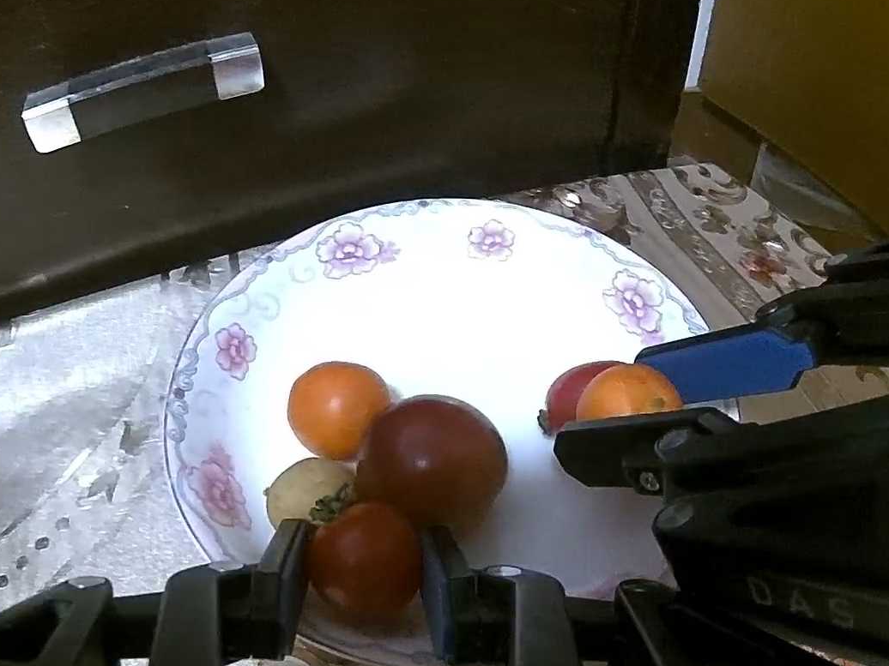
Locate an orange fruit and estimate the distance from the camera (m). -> column 335, row 409, 0.184m
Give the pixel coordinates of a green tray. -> No green tray in this image
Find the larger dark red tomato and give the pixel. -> column 435, row 459
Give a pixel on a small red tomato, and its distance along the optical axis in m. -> column 363, row 560, 0.137m
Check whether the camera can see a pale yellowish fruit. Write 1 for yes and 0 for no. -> 1
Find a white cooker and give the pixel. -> No white cooker in this image
